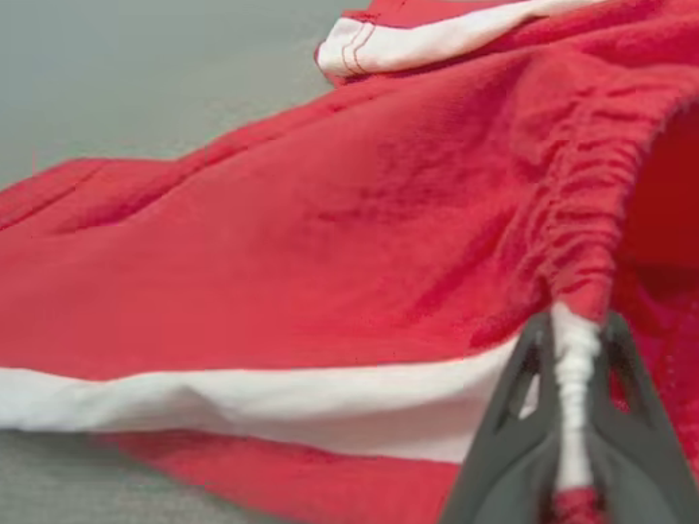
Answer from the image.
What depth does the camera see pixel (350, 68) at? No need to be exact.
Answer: 308 millimetres from the camera.
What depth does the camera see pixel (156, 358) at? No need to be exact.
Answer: 193 millimetres from the camera.
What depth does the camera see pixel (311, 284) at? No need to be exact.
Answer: 179 millimetres from the camera.
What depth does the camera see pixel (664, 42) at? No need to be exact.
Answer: 189 millimetres from the camera.
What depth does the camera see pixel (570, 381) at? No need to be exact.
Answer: 81 millimetres from the camera.
